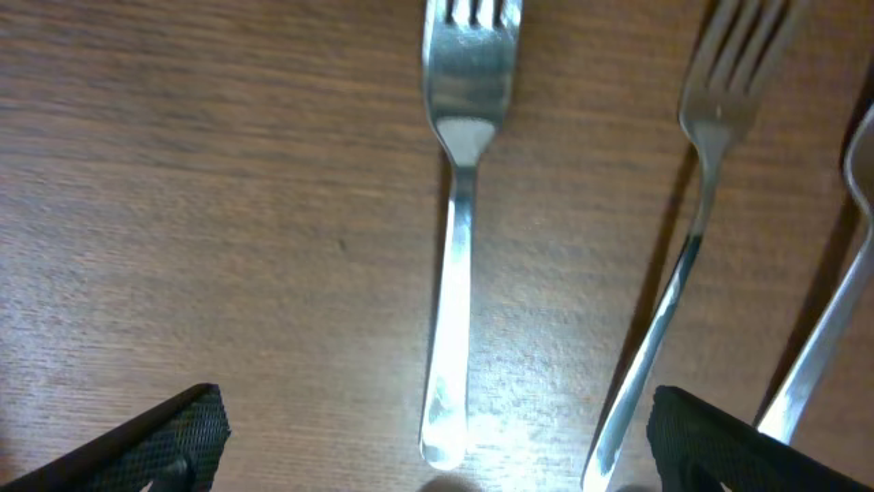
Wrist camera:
After rotating the image 180 degrees, would the silver utensil near (781, 417) be shown lower than the fork near (471, 29)? Format: JSON
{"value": "no"}
To shove the silver utensil near (781, 417) toward the middle of the image, which side of it do you press on, left or right? Format: JSON
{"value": "right"}
With a depth crop keeping only points closer than some threshold, which of the silver utensil near (781, 417) or the fork near (471, 29) could be kept while the other is removed? Format: JSON
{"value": "the fork"}
Cutting away the image from the bottom up, is the fork near (471, 29) gone before the silver utensil near (781, 417)? Format: JSON
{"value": "no"}
From the camera's view, which of the two is not the leftmost: the fork near (471, 29) or the silver utensil near (781, 417)? Format: JSON
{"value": "the silver utensil"}
Using a heat-style depth colormap where near is light and far is dark, would the silver utensil near (781, 417) or the fork near (471, 29) be the darker patch? Answer the silver utensil near (781, 417) or the fork near (471, 29). Format: JSON
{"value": "the silver utensil"}
